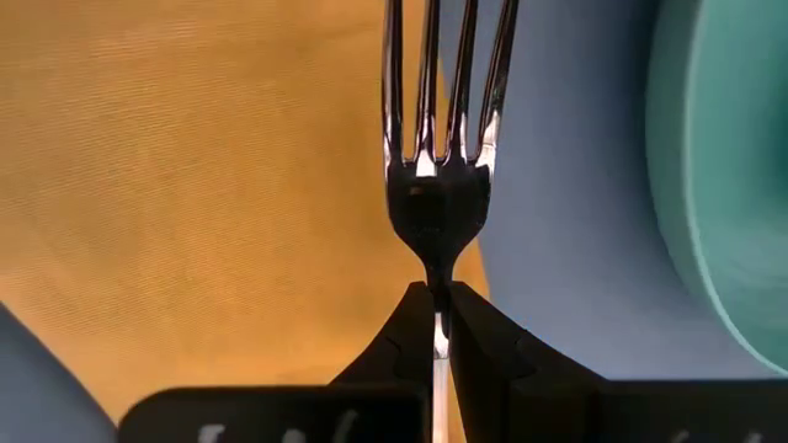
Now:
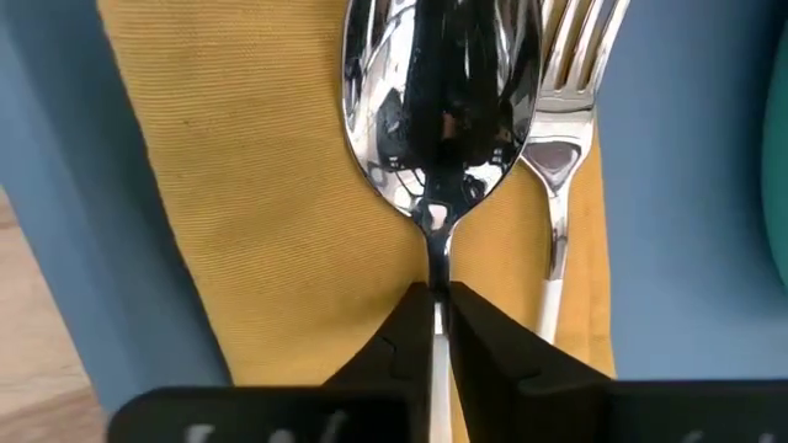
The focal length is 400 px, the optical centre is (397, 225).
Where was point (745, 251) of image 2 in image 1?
[663, 273]
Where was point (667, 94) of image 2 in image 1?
[547, 125]
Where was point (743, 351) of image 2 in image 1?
[673, 371]
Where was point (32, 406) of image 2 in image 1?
out of view
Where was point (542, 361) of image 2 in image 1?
on the gripper
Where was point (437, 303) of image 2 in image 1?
on the gripper
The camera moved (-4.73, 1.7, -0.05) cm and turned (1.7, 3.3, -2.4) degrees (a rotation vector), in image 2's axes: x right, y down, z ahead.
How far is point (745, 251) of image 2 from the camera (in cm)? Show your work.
Same point in image 1: (663, 273)
Lens distortion: small
Without the rotation = (663, 273) rotated by (-1.7, -3.3, 2.4) degrees = (630, 293)
Parallax in x = 630 - 745 = -115 px
Pixels from centre = 630 - 397 = 233 px
Depth = (focal length * move right - pixels from centre * move ahead) / parallax = (400 * (-4.73) - 233 * (-0.05)) / (-115) = (-1892 - (-11.65)) / (-115) = -1880.35 / (-115) = 16.4 cm
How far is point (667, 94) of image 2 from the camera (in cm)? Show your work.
Same point in image 1: (547, 125)
Lens distortion: small
Without the rotation = (547, 125) rotated by (-1.7, -3.3, 2.4) degrees = (524, 145)
Parallax in x = 524 - 667 = -143 px
Pixels from centre = 524 - 397 = 127 px
Depth = (focal length * move right - pixels from centre * move ahead) / parallax = (400 * (-4.73) - 127 * (-0.05)) / (-143) = (-1892 - (-6.35)) / (-143) = -1885.65 / (-143) = 13.2 cm
